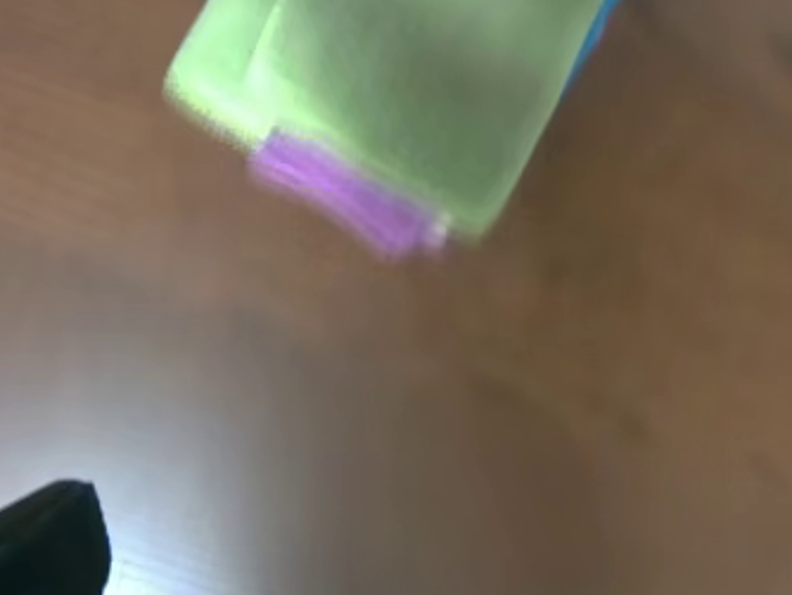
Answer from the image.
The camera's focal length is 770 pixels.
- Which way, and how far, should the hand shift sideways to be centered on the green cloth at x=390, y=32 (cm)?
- Around 2.3 centimeters left.
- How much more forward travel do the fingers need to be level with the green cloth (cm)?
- 22.2 centimeters or so.
